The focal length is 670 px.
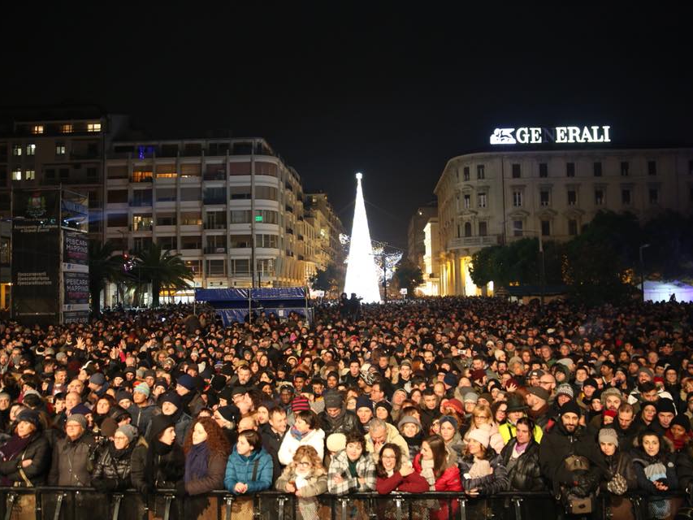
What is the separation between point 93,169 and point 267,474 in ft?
230

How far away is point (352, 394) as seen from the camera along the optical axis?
9257 mm

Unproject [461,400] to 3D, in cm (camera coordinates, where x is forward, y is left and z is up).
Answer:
(976, -168, -205)

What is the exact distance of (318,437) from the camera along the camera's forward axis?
6788 millimetres

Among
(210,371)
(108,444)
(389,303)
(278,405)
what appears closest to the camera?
(108,444)

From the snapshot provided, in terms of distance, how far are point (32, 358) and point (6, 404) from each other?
6.36 meters

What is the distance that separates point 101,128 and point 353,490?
71199mm

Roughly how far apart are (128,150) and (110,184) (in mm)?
4154

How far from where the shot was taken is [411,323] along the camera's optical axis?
22.8 meters

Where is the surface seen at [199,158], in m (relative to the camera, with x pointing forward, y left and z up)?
(69.72, 15.24, 10.48)

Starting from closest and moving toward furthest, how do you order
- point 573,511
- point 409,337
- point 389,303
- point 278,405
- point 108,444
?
point 573,511 < point 108,444 < point 278,405 < point 409,337 < point 389,303

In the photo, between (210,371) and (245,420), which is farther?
(210,371)

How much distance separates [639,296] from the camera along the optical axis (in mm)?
50493

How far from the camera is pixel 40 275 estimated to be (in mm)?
26390

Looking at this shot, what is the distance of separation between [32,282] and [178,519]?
75.7ft

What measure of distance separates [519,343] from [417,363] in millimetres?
4485

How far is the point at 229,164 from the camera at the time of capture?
69.6m

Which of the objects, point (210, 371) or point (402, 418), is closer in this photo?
point (402, 418)

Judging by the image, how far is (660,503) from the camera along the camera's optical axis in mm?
5555

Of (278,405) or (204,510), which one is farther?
(278,405)

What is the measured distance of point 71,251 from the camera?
1074 inches

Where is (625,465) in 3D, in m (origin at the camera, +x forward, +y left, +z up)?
(5.90, -2.46, -1.82)

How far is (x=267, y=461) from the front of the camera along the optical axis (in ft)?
19.7
